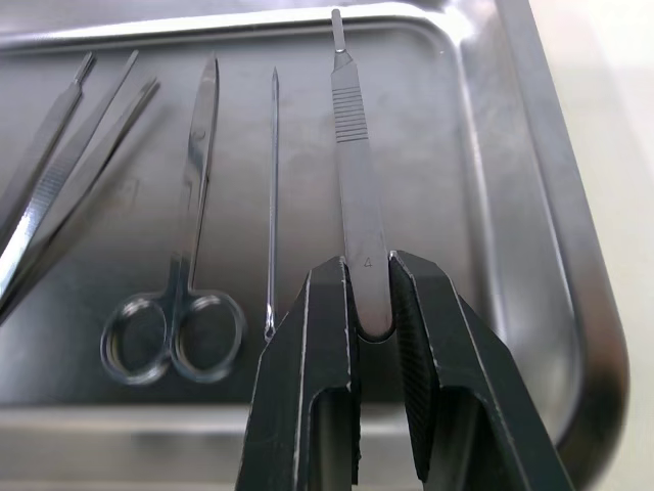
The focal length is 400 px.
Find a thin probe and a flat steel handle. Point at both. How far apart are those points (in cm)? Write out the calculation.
Thin probe: pixel (273, 184), depth ≈ 13.5 cm
Flat steel handle: pixel (355, 153), depth ≈ 12.0 cm
Offset across the image ≈ 2.7 cm
Depth offset = 13.5 - 12.0 = 1.5 cm
Straight-line distance = sqrt(offset across the image^2 + depth offset^2) = sqrt(2.7^2 + 1.5^2) = 3.1 cm
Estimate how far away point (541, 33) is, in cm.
15.5
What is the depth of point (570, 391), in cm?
9.1
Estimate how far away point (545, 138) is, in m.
0.119
